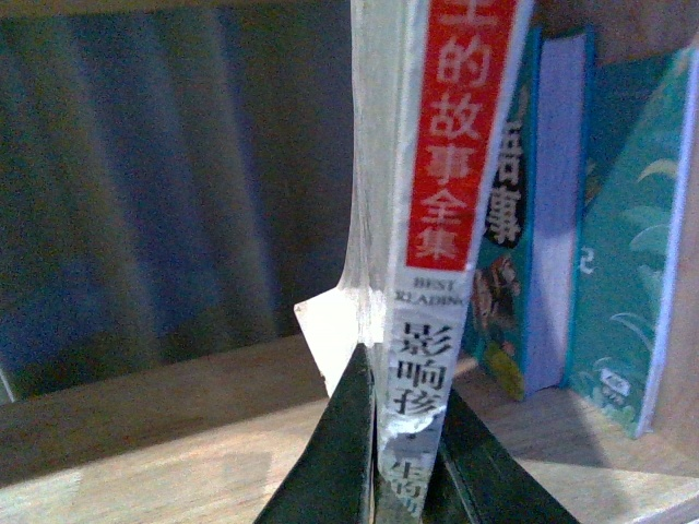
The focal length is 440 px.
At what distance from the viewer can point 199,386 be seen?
0.413 metres

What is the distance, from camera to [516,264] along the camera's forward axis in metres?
0.285

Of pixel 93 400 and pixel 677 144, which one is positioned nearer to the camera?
pixel 677 144

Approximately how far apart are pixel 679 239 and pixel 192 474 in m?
0.329

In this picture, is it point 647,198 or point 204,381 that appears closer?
point 647,198

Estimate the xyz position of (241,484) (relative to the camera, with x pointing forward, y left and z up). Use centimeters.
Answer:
(28.4, 7.0, -14.2)

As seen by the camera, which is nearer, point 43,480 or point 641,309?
point 641,309

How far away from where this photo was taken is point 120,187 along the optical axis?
0.452 m

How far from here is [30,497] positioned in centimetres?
30.0

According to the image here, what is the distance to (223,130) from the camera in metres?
0.462

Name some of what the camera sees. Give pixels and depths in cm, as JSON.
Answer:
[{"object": "shelf board", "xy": [165, 438], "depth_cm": 34.2}]

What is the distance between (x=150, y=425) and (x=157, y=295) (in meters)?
0.174

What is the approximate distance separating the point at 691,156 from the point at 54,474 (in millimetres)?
449

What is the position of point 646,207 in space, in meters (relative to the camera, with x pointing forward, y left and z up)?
(0.233, -0.160, 0.033)

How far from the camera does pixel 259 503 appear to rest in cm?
26.6

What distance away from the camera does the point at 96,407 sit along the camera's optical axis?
15.81 inches

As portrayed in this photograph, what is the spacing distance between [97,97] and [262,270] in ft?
0.792

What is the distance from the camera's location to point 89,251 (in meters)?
0.462
